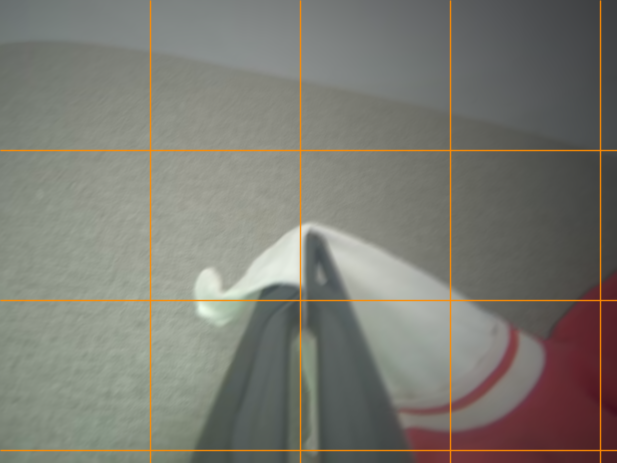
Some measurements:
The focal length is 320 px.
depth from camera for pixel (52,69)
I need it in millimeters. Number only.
286
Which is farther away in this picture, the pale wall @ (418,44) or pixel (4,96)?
pale wall @ (418,44)
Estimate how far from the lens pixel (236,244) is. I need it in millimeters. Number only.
189
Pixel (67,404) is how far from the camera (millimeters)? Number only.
130
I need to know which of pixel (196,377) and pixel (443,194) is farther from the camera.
pixel (443,194)
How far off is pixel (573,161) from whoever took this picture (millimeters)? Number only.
369
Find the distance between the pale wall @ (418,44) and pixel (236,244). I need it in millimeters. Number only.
484
